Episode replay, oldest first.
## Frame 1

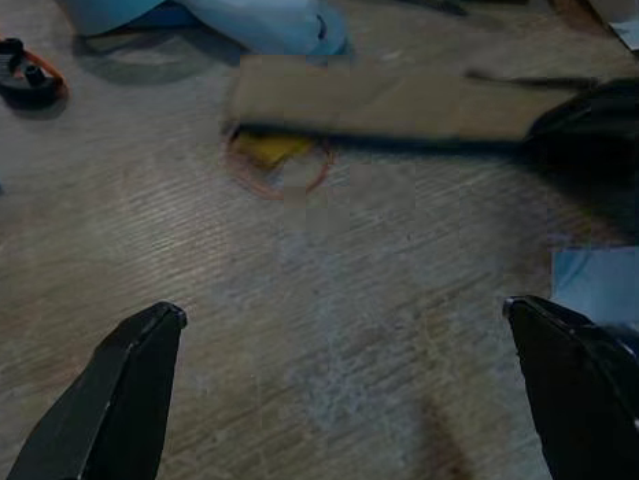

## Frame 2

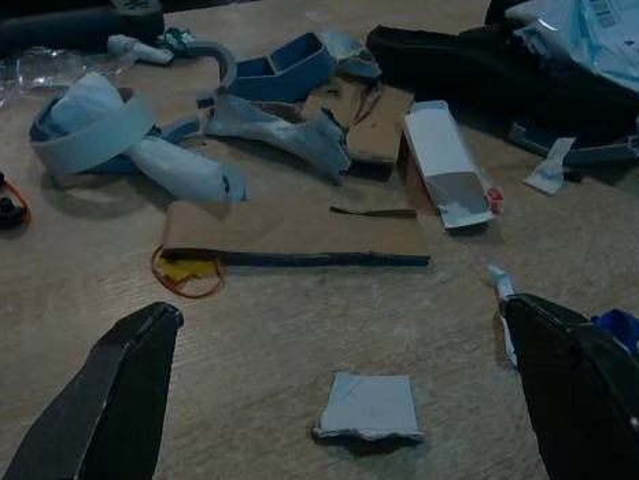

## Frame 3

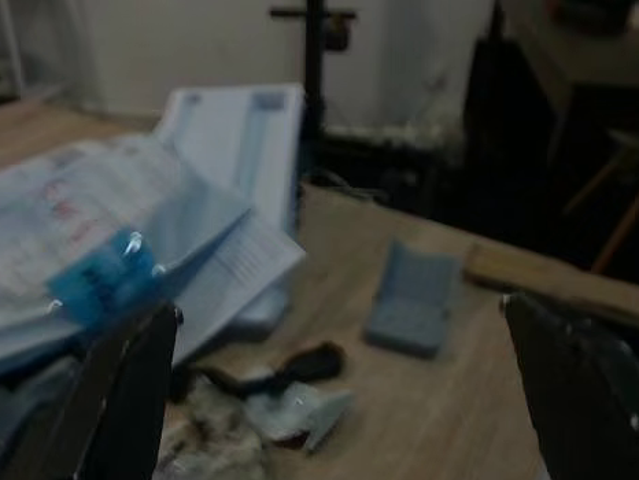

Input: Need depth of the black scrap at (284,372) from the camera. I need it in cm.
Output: about 31 centimeters
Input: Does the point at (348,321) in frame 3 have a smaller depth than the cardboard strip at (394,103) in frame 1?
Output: no
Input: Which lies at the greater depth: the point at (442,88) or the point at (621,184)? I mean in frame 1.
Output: the point at (442,88)
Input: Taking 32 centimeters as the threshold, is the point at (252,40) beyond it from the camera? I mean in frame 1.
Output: no
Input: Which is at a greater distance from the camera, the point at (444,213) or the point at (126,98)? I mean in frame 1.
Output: the point at (126,98)
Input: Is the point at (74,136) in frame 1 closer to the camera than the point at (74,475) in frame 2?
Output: no
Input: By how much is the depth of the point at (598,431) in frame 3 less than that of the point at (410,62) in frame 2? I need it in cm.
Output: 36 centimeters
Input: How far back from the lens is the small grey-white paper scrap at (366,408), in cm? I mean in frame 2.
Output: about 23 centimeters
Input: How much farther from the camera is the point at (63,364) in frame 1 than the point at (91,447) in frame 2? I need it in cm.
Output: 9 centimeters
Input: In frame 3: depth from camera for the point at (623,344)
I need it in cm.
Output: about 8 centimeters
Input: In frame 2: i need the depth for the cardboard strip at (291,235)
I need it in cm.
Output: about 31 centimeters
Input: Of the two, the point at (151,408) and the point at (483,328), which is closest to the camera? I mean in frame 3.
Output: the point at (151,408)
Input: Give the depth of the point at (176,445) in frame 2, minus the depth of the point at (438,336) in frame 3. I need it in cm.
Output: -11 centimeters
